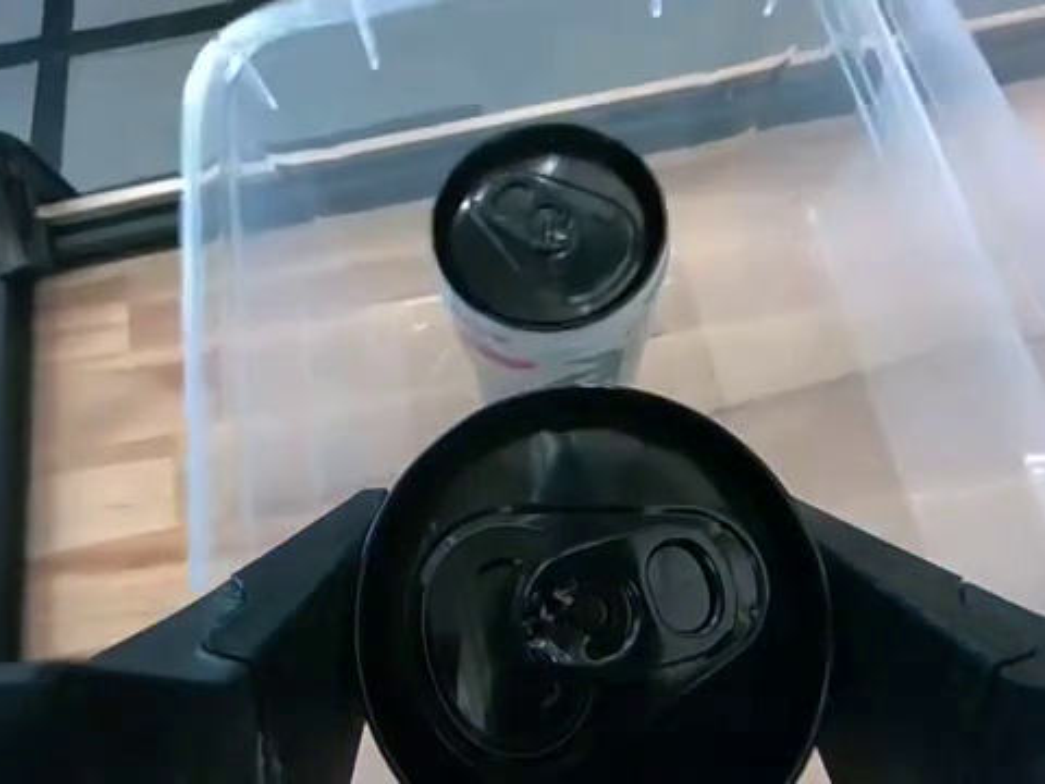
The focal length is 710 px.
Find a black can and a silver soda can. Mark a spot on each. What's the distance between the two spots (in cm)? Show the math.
Black can: pixel (595, 597), depth ≈ 8.1 cm
Silver soda can: pixel (551, 249), depth ≈ 16.2 cm
Gap in the image plane ≈ 5.7 cm
Depth gap = 16.2 - 8.1 = 8.1 cm
Distance = √(gap in the image plane² + depth gap²) = √(5.7² + 8.1²) = 9.9 cm
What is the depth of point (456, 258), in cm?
16.2
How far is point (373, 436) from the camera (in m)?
0.32
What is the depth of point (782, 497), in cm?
8.5
